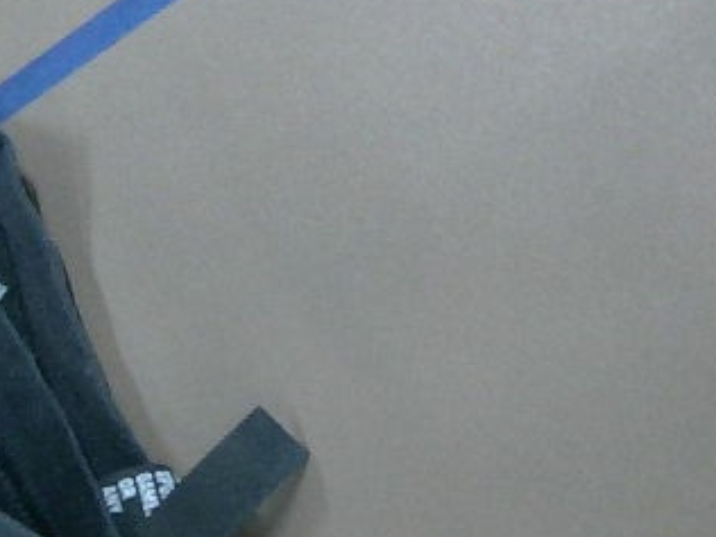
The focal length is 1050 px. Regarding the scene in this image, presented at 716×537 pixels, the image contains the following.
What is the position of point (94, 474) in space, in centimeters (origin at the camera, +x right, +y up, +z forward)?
(-6.1, -4.8, 23.7)

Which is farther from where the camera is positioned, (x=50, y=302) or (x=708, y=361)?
(x=50, y=302)

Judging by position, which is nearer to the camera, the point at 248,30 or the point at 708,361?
the point at 708,361

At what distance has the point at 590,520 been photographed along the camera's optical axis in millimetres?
210

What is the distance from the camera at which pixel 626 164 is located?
0.222 meters

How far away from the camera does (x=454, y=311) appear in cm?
22.8

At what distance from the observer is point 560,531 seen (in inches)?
8.33

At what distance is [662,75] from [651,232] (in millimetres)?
33

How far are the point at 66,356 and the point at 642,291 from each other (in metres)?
0.133

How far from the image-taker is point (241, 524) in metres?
0.225

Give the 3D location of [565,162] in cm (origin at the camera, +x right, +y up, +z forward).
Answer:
(4.4, 2.2, 22.7)

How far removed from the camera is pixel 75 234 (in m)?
0.262

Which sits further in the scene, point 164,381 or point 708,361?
point 164,381

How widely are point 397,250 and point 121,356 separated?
0.073 meters

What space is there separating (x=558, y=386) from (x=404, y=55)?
8.3 centimetres

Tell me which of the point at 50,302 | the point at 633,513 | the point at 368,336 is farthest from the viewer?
the point at 50,302

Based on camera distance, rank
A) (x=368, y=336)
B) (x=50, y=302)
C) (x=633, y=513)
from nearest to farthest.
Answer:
(x=633, y=513)
(x=368, y=336)
(x=50, y=302)

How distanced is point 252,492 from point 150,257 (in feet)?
0.213

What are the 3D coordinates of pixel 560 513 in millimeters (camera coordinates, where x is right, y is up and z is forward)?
(41, -50, 212)

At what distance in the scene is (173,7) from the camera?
26.5 cm

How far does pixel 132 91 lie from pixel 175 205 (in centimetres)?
3.3

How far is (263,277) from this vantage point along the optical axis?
0.243 m

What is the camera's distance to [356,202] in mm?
240
